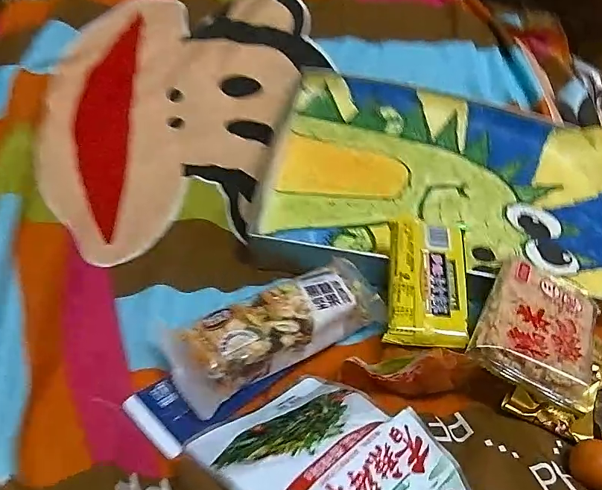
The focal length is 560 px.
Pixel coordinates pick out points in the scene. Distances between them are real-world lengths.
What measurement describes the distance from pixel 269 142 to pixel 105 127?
144mm

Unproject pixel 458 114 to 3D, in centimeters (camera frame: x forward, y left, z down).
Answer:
(55.8, -16.2, -14.3)

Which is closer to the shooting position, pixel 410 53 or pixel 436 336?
pixel 436 336

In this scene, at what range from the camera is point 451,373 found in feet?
1.012

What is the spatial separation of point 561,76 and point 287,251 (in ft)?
1.650

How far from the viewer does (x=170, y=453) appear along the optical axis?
264 mm

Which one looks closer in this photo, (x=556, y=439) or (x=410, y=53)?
(x=556, y=439)

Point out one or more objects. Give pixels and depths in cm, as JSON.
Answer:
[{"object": "white-and-green snack packet", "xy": [355, 486], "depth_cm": 22.8}]

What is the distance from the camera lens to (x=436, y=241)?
0.373 m

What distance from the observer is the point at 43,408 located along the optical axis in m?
0.251

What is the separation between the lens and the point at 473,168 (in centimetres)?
52.1

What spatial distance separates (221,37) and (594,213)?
16.06 inches

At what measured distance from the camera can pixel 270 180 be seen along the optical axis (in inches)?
18.08

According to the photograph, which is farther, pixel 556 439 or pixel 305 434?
pixel 556 439

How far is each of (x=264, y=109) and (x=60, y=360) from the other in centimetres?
32.2

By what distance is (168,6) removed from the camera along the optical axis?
546mm

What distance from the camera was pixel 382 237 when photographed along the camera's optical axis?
44.0cm

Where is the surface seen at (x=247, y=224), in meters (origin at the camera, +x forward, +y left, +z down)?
(0.397, 0.038, -0.015)
